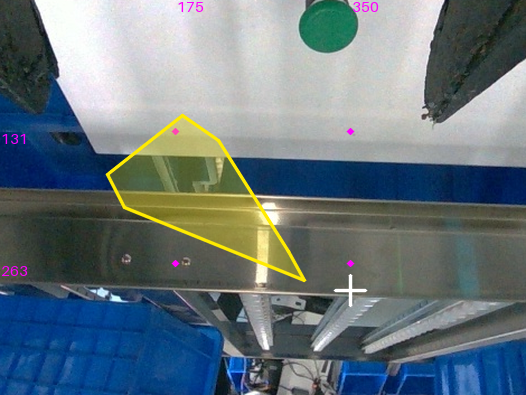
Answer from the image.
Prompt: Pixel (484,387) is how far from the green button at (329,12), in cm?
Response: Just about 93.9 centimeters.

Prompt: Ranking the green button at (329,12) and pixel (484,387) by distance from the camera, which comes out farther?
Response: It would be pixel (484,387).

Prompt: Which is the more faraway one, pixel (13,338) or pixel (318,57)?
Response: Pixel (13,338), I'd say.

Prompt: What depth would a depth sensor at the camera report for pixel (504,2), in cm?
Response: I'd estimate 7.0 centimeters.

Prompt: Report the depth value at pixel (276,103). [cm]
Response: Pixel (276,103) sits about 45.5 centimeters away.

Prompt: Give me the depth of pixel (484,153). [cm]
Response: The depth is 49.8 centimeters.

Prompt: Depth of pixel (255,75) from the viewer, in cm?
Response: Somewhere near 42.7 centimeters.

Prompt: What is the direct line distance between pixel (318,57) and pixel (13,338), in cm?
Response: About 43.9 centimeters apart.

